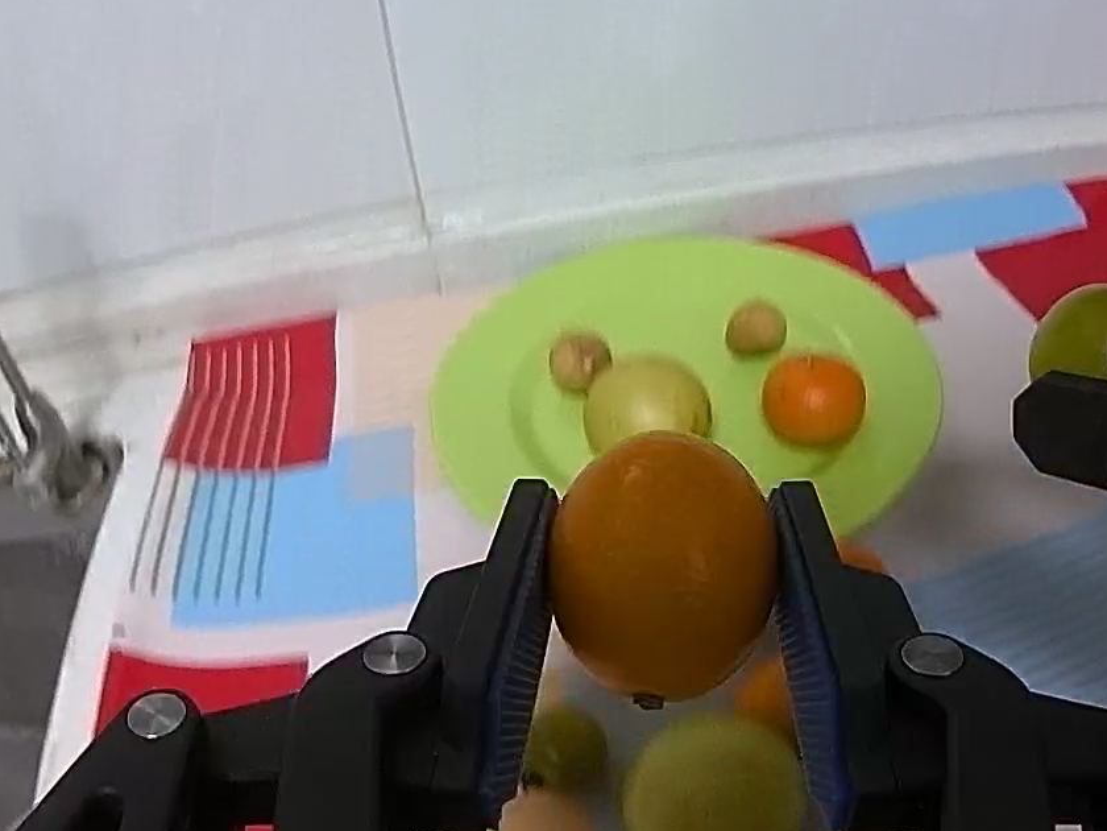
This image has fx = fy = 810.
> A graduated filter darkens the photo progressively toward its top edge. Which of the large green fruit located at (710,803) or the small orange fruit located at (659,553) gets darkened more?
the small orange fruit
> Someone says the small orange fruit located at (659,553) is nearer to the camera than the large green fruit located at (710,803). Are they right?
yes
